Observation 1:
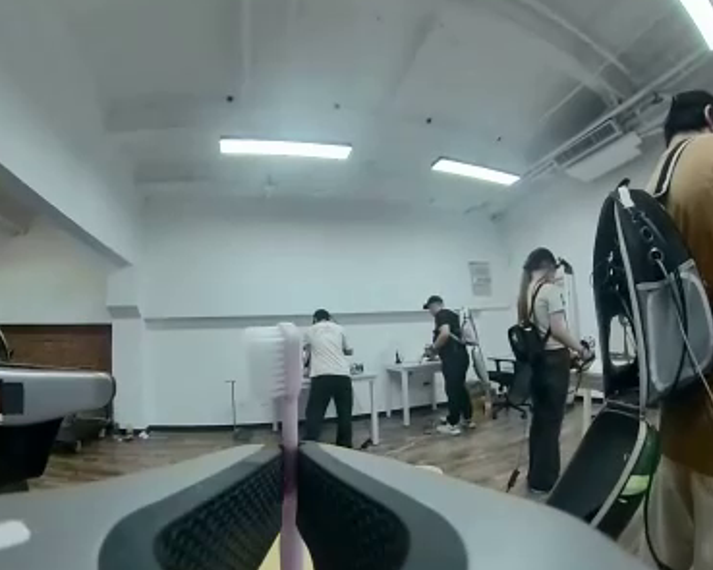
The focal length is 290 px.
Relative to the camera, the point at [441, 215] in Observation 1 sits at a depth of 4.50 m.
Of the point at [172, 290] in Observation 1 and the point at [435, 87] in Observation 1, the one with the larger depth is the point at [172, 290] in Observation 1.
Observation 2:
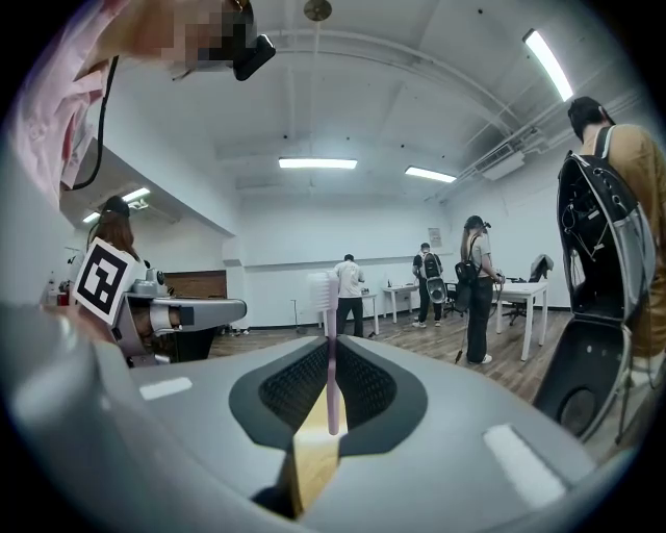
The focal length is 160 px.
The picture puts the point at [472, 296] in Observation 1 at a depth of 4.40 m.
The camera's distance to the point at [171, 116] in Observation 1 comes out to 2.26 m.
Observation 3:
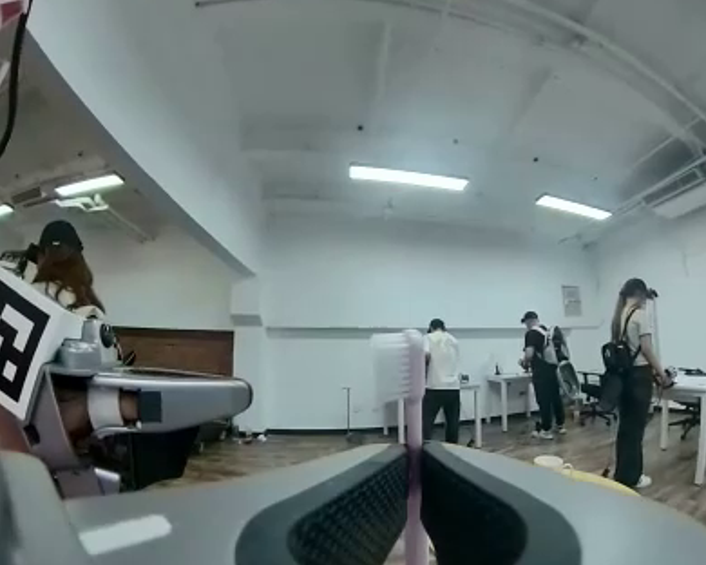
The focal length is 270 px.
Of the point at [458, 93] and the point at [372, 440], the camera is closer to the point at [458, 93].
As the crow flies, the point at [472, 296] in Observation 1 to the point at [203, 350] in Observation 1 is 3.82 m.
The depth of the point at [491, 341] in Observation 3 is 3.54 m.
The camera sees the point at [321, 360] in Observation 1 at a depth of 2.45 m.
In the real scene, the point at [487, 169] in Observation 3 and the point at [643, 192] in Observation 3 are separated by 1.93 m, point to point.
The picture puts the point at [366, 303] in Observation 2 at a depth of 3.43 m.
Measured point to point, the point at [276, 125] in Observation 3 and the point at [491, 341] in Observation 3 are 3.80 m apart.
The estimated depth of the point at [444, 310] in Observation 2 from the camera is 2.99 m.
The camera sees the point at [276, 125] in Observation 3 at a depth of 2.72 m.
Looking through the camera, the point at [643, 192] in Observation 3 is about 2.05 m away.
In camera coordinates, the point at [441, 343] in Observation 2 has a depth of 1.84 m.
